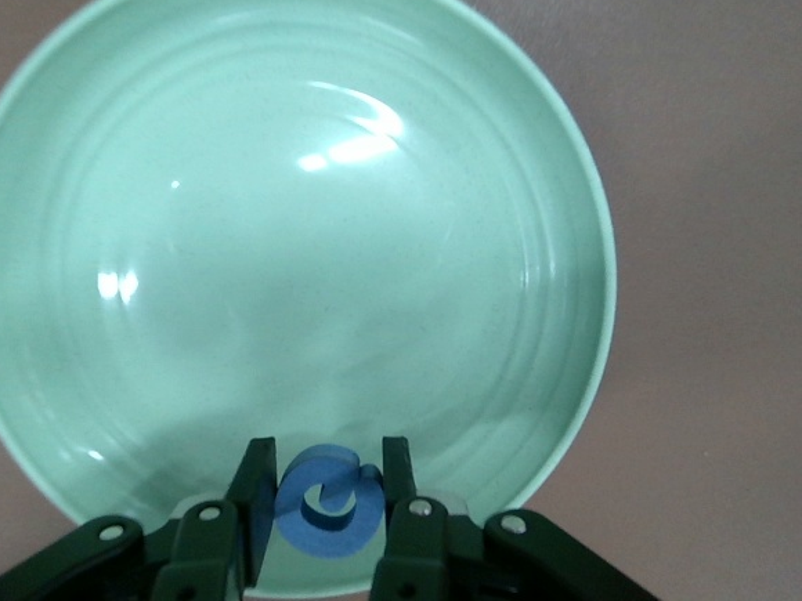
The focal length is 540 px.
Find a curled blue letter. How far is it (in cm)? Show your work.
Location: (328, 502)
Endpoints: (313, 556), (349, 449)
Apparent span = sqrt((349 - 313)**2 + (556 - 449)**2) = 113 px
Actual span ~ 3.1 cm
Depth = focal length * actual span / apparent span = 540 * 3.1 / 113 = 14.8 cm
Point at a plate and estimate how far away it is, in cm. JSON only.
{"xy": [292, 256], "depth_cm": 17.8}
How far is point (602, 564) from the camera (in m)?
0.096
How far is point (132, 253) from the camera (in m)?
0.177
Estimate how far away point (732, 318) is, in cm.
18.7
